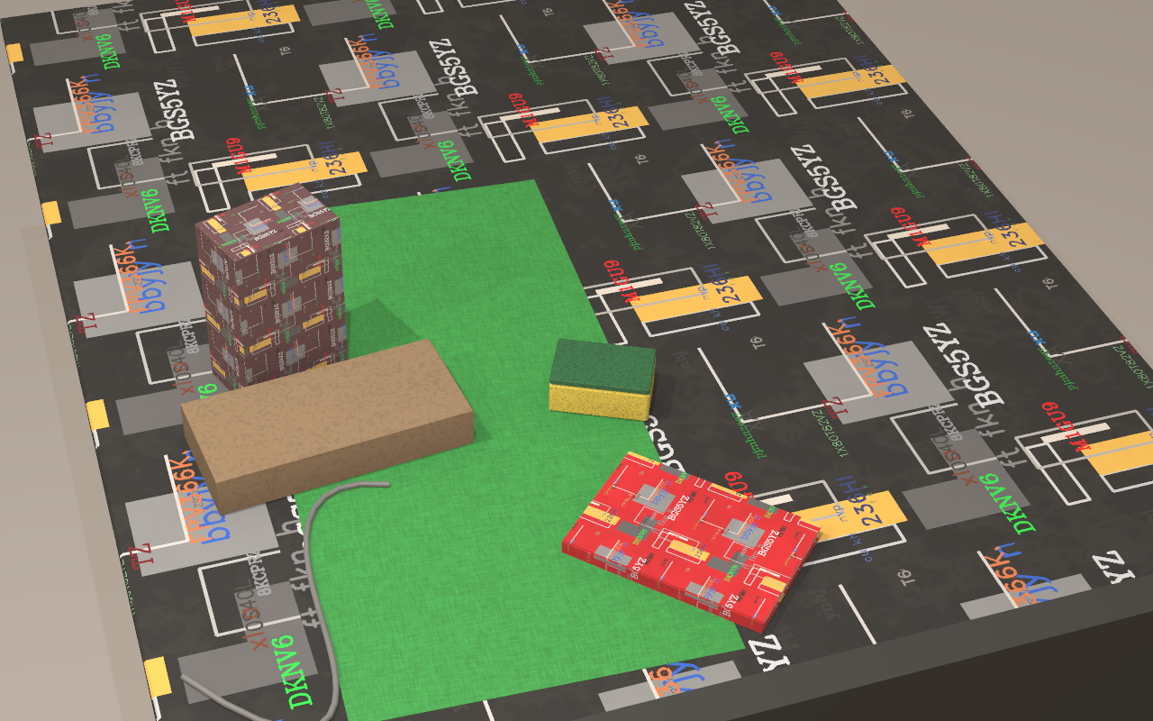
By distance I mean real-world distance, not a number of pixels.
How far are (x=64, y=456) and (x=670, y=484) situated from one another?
1.258 m

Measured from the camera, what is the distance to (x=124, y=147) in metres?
1.918

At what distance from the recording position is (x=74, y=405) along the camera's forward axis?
2641 millimetres

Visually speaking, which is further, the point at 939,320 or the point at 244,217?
the point at 939,320

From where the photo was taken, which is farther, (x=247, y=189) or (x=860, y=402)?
(x=247, y=189)

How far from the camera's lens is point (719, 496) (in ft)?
5.095

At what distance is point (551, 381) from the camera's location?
5.312 ft

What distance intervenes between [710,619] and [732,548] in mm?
68

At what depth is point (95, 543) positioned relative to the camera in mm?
2445

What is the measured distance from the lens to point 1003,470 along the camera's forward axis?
1606mm

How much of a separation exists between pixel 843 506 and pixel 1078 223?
161.6cm

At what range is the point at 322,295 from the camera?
160.8 centimetres

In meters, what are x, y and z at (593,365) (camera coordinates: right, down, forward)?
(0.014, 0.004, 1.633)

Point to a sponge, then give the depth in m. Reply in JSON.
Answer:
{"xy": [602, 379], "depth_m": 1.619}

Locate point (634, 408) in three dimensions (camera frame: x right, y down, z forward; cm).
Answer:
(4.9, 4.1, 162.6)

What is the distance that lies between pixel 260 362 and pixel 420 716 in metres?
0.366

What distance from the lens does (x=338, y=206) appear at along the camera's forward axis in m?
1.854

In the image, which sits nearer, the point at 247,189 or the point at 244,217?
the point at 244,217
